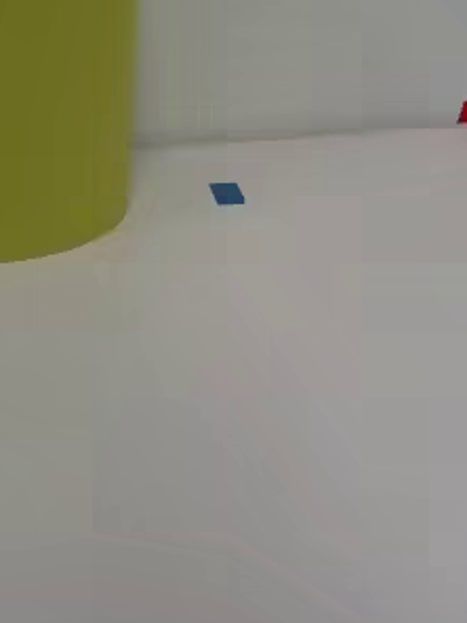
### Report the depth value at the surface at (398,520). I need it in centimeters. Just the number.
29

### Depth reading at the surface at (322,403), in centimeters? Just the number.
34

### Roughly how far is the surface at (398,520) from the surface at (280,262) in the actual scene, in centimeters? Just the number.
20

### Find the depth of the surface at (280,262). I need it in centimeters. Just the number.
46

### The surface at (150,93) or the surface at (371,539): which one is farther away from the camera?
surface at (150,93)

